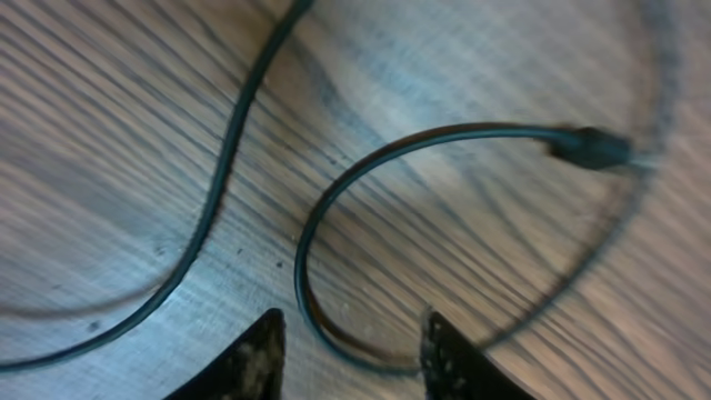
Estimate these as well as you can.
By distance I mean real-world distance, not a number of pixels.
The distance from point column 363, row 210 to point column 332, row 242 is 0.015 m.
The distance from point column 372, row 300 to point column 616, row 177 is 0.098 m.
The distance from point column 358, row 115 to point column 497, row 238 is 0.066 m.
